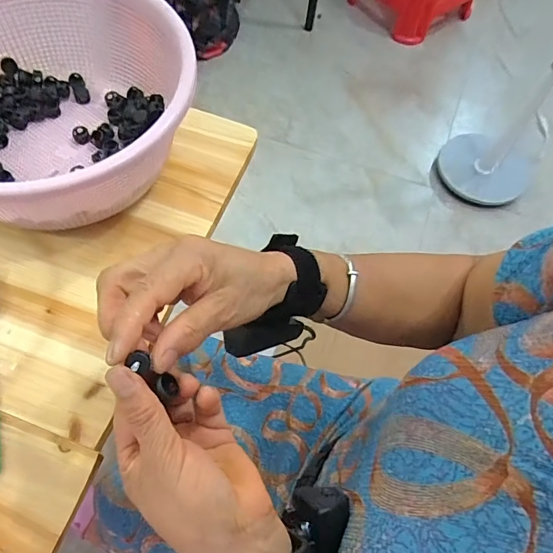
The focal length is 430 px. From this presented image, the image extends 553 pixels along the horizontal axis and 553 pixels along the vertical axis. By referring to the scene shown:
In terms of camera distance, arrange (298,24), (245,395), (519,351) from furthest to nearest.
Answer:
(298,24) > (245,395) > (519,351)

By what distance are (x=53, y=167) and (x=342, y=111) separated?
148.3 centimetres

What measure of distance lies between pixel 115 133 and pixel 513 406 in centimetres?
44.8

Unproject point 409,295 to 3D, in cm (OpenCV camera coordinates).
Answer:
(10.7, 1.9, 37.0)

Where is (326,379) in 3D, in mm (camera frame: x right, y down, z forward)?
(70, 151, 608)

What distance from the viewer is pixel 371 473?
0.889ft

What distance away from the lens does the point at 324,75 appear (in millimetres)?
1867

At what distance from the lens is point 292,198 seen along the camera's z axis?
59.91 inches

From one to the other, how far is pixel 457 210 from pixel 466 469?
146.4cm

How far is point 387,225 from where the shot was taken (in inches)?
60.21

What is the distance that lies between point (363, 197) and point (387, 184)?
0.104 metres

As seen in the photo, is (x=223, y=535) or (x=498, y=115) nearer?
(x=223, y=535)

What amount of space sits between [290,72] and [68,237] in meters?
1.631

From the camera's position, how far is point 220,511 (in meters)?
0.203

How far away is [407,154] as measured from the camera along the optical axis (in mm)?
1710

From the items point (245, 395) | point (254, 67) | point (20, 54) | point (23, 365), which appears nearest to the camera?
point (23, 365)

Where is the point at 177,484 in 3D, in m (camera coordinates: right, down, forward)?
(-0.051, 0.108, 0.205)

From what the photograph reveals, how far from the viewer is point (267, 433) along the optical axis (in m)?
0.573

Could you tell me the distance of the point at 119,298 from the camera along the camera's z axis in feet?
0.828

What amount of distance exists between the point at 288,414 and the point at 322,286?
29.5 centimetres

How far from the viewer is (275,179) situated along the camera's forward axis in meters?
1.541

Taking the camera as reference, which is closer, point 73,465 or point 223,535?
point 223,535

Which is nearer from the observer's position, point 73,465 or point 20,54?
point 73,465
